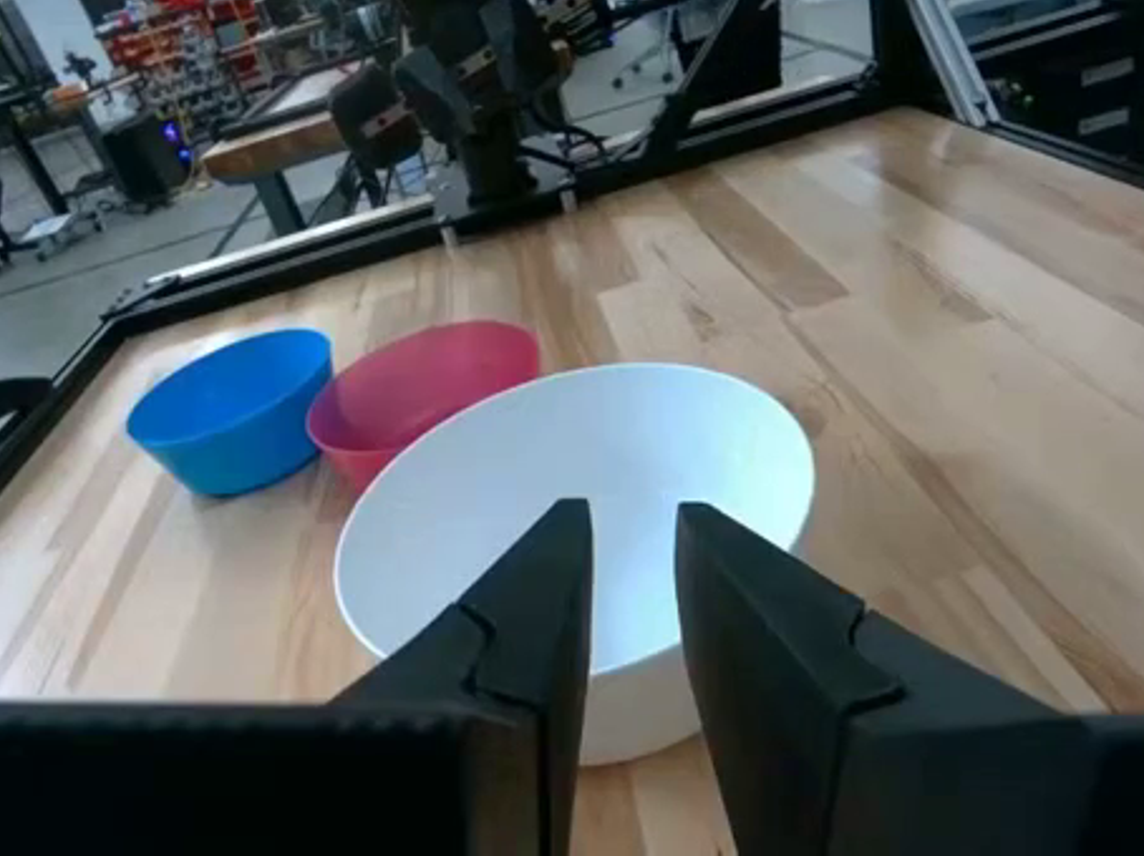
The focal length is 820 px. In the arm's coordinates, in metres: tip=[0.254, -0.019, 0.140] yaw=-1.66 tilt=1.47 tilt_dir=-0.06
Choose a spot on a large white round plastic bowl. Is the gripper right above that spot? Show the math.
Large white round plastic bowl: at (633, 461)
Where the gripper would land: below the picture
Offset right in the picture ≈ -0.007 m
Offset up in the picture ≈ 0.193 m
Picture right, in the arm's axes = (cos(yaw), sin(yaw)) = (cos(-1.66), sin(-1.66)) = (-0.089, -0.996)
Picture up, in the arm's axes = (-sin(yaw), cos(yaw)) = (0.996, -0.089)
Move = offset right × picture right + offset up × picture up = -0.007 × (-0.089, -0.996) + 0.193 × (0.996, -0.089) = (0.193, -0.010) m
New position = tip + move = (0.254, -0.019) + (0.193, -0.010) = (0.447, -0.029) m
Distance to move = √(0.193² + (-0.010)²) = 0.193 m
Lined up (within 0.02 m)? 0.193 ≥ 0.02, so no
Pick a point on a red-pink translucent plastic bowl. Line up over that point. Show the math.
Red-pink translucent plastic bowl: at (422, 383)
Where the gripper would land: below the picture
Offset right in the picture ≈ -0.122 m
Offset up in the picture ≈ 0.341 m
Picture right, in the arm's axes = (cos(yaw), sin(yaw)) = (cos(-1.66), sin(-1.66)) = (-0.089, -0.996)
Picture up, in the arm's axes = (-sin(yaw), cos(yaw)) = (0.996, -0.089)
Move = offset right × picture right + offset up × picture up = -0.122 × (-0.089, -0.996) + 0.341 × (0.996, -0.089) = (0.350, 0.091) m
New position = tip + move = (0.254, -0.019) + (0.350, 0.091) = (0.604, 0.072) m
Distance to move = √(0.350² + 0.091²) = 0.362 m
Lined up to begin with (within 0.02 m)? 0.362 ≥ 0.02, so no
